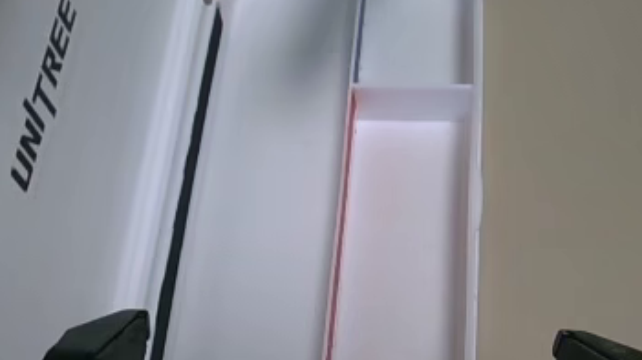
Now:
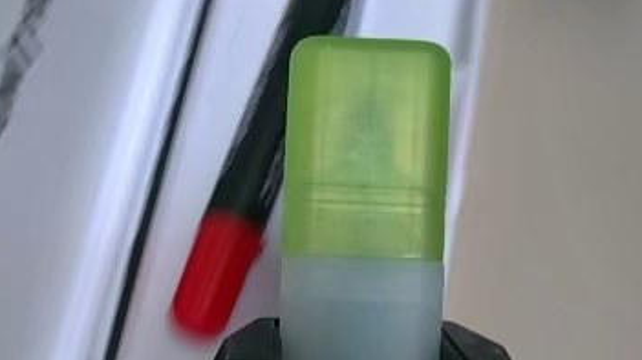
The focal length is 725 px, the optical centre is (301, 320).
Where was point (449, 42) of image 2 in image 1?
[450, 65]
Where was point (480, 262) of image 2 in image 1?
[507, 266]
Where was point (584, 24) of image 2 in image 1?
[580, 30]
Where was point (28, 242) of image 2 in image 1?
[61, 287]
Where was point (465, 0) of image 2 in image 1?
[461, 21]
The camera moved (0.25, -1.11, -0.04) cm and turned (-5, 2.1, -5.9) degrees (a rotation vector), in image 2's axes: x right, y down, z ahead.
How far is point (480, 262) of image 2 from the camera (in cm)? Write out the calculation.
Same point in image 1: (507, 266)
Lens distortion: small
Corrected for the turn = (507, 266) rotated by (5, -2.1, 5.9) degrees = (488, 223)
Disparity in y = 223 − 262 = -39 px
Pixels from centre = 223 − 320 = -97 px
Depth = (focal length × move down − pixels from centre × move ahead) ÷ disparity = (725 × (-1.11) − (-97) × (-0.04)) ÷ (-39) = (-804.75 − 3.88) ÷ (-39) = -808.63 ÷ (-39) = 20.7 cm
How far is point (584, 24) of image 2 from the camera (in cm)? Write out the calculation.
Same point in image 1: (580, 30)
Lens distortion: small
Corrected for the turn = (580, 30) rotated by (5, -2.1, 5.9) degrees = (592, -11)
Disparity in y = -11 − 24 = -35 px
Pixels from centre = -11 − 320 = -331 px
Depth = (focal length × move down − pixels from centre × move ahead) ÷ disparity = (725 × (-1.11) − (-331) × (-0.04)) ÷ (-35) = (-804.75 − 13.24) ÷ (-35) = -817.99 ÷ (-35) = 23.4 cm
